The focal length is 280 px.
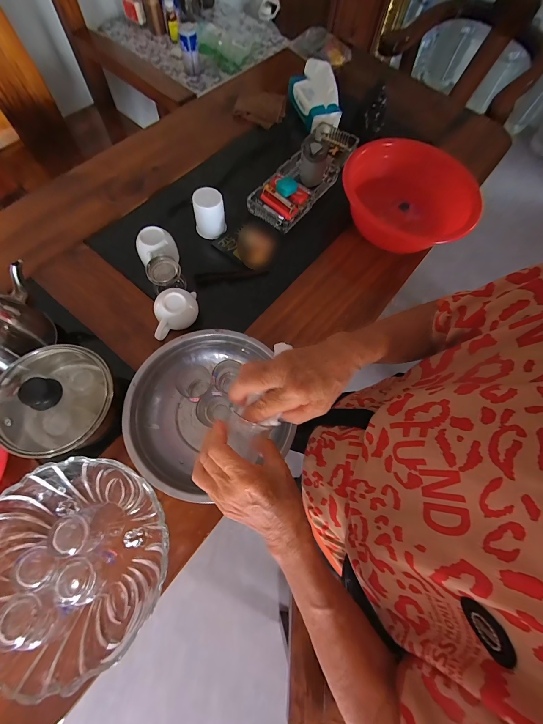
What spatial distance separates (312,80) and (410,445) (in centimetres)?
95.2

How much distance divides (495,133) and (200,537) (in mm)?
1301

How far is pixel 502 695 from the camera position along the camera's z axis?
17.2cm

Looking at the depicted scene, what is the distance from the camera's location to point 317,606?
0.251 meters

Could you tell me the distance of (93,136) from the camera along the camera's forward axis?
1.320 m

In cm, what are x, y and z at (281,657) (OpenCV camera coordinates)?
(3.2, 98.1, 93.8)

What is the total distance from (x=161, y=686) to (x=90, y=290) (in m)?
1.232

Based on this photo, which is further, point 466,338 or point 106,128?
point 106,128

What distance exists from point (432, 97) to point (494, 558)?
126.1cm

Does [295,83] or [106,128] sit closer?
[295,83]

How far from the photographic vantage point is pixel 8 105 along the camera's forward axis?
963 millimetres

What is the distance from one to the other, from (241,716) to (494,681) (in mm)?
1189

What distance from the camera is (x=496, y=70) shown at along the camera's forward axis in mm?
1748

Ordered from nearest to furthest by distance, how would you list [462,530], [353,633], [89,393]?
[462,530]
[353,633]
[89,393]

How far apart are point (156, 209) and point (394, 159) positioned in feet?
1.878

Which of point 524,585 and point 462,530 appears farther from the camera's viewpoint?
point 462,530

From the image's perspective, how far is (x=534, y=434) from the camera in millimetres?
184

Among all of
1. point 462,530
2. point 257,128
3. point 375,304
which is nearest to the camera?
point 462,530

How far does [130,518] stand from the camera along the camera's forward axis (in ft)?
1.339

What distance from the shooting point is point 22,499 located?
37.3 cm

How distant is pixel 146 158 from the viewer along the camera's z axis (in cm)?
70.1

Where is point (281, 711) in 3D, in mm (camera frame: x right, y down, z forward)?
(33, 1104, 892)

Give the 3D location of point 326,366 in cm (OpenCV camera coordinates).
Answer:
(5.4, 0.5, 27.9)
